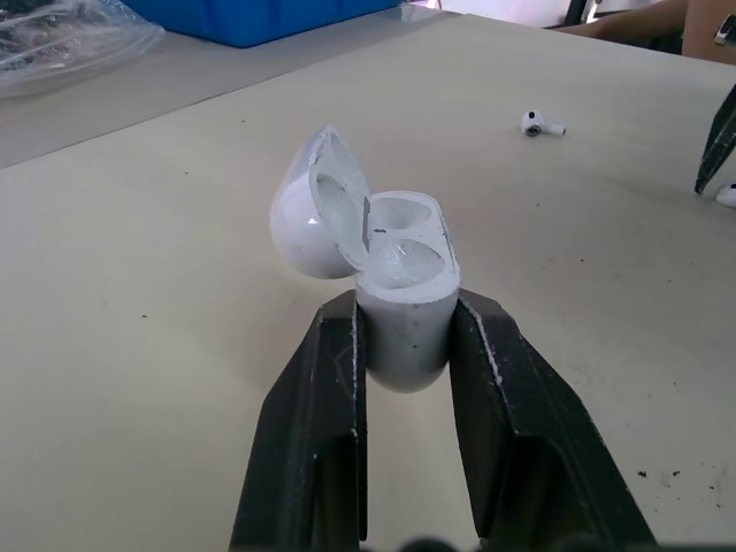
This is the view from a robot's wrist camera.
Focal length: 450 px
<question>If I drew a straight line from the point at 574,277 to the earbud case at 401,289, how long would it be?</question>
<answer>About 13.1 cm.</answer>
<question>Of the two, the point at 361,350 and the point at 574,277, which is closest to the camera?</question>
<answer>The point at 361,350.</answer>
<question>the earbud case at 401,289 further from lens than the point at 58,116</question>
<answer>No.</answer>
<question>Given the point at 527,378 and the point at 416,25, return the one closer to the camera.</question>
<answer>The point at 527,378.</answer>
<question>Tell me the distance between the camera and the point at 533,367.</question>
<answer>About 6.9 cm.</answer>
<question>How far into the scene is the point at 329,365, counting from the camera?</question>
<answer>About 6.8 cm.</answer>
